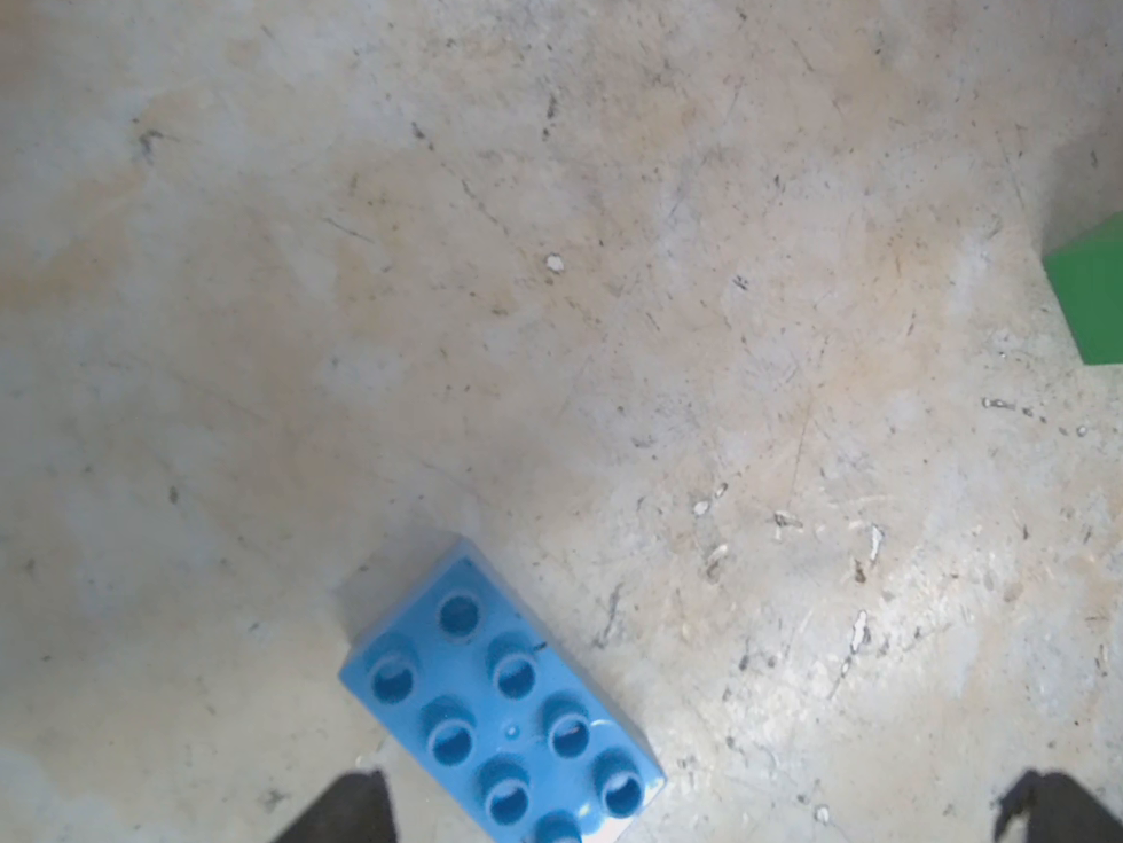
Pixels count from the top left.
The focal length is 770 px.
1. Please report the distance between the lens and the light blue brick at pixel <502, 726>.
About 15.3 cm
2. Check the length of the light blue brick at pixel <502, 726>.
About 6.2 cm
